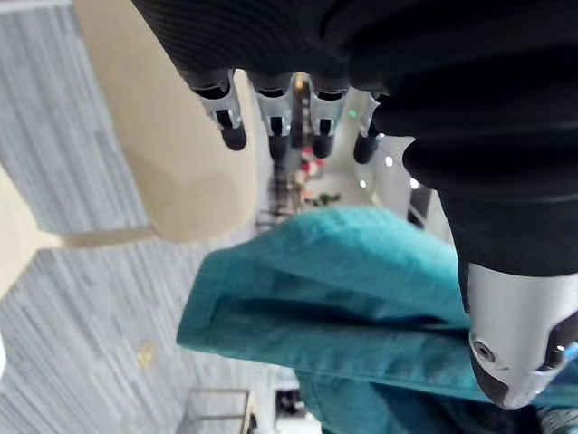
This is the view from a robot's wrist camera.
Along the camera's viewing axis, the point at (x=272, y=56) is 3.2 in out.
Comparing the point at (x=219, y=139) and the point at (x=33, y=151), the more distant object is the point at (x=33, y=151).
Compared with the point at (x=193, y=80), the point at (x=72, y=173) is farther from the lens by 35.3 in.
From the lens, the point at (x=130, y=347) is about 50.8 in away.
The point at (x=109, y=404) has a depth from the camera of 44.3 in.
